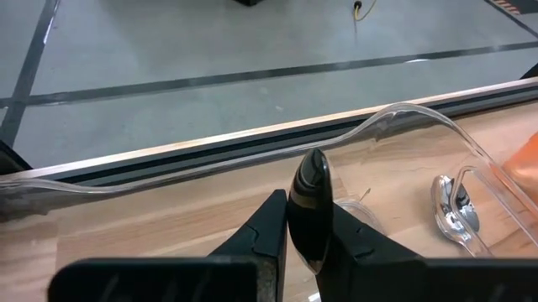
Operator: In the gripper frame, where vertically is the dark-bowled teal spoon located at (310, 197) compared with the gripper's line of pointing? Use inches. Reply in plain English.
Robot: A correction of 0.6 inches up.
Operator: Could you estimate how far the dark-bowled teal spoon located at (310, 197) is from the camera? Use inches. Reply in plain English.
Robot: About 3.3 inches.
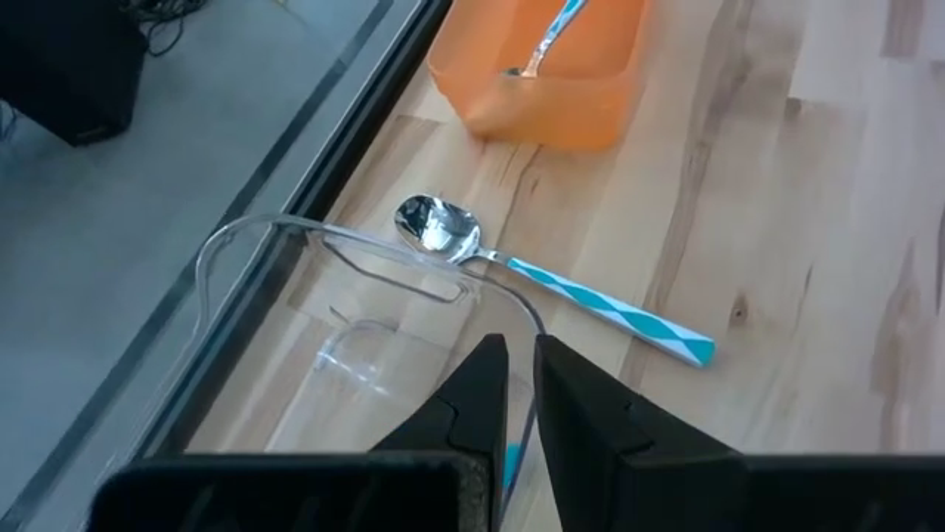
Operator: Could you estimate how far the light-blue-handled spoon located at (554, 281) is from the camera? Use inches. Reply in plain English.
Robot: About 10.7 inches.
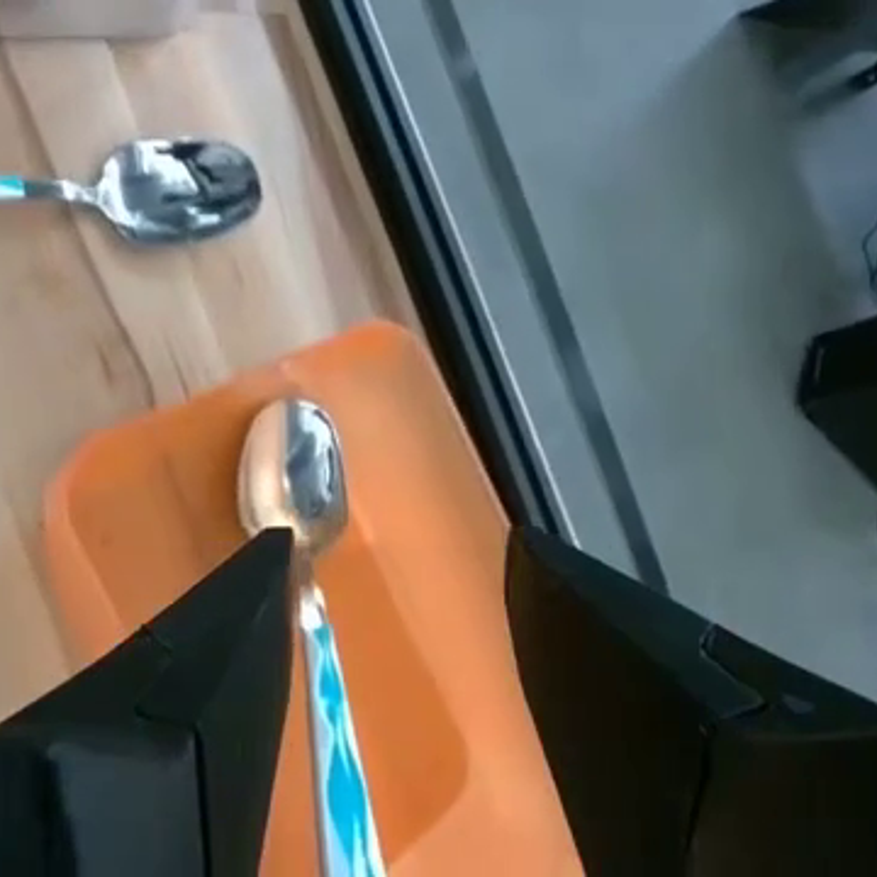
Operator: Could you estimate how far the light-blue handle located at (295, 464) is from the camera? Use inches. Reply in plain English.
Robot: About 10.6 inches.
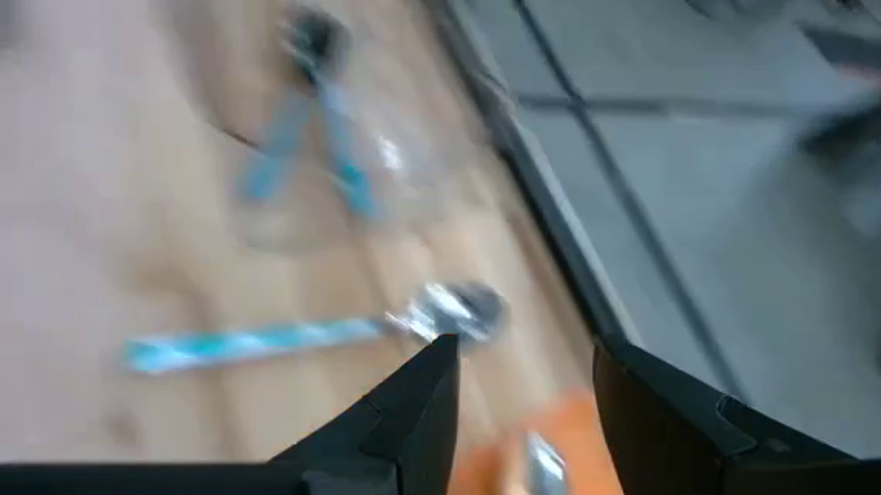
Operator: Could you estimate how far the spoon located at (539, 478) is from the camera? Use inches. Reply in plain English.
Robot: About 10.8 inches.
